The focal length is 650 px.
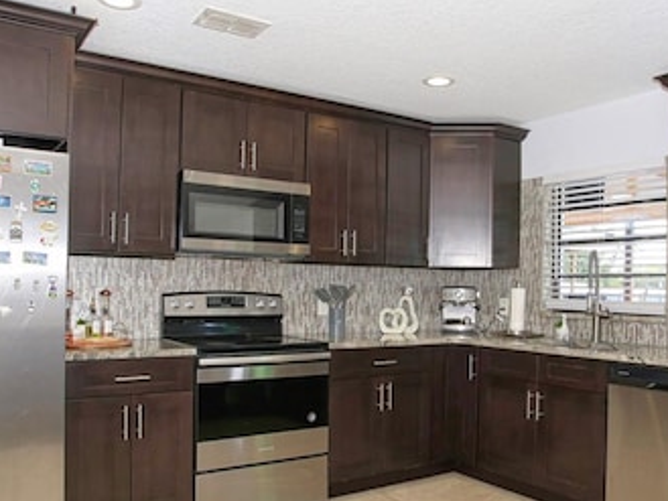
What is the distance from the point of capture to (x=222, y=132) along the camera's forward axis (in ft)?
12.7

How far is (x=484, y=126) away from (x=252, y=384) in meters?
2.45

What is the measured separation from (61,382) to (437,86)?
254cm

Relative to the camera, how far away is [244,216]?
3865 millimetres

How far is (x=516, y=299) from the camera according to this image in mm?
4459

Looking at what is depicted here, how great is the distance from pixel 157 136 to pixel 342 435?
200 cm

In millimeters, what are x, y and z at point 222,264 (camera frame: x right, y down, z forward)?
(-692, 95, 4143)

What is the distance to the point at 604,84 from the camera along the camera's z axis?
3.73 meters

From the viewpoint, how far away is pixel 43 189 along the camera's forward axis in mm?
2847

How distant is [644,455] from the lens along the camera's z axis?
3.13 m

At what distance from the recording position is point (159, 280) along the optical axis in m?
3.93

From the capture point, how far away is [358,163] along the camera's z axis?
4.34m

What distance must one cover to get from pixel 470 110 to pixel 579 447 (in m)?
2.24

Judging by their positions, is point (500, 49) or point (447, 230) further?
point (447, 230)

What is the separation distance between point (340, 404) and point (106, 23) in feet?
7.70

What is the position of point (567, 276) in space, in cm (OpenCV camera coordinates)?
(158, 18, 433)

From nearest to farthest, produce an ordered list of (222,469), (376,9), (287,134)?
1. (376,9)
2. (222,469)
3. (287,134)

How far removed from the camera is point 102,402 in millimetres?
3153

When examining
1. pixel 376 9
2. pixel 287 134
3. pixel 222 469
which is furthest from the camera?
pixel 287 134

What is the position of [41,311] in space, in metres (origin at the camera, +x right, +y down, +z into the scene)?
(-1.22, 0.26, 2.80)

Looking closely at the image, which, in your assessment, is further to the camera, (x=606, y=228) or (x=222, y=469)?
(x=606, y=228)

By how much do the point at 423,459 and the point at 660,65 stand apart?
269cm

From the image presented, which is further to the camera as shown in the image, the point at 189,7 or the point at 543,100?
the point at 543,100
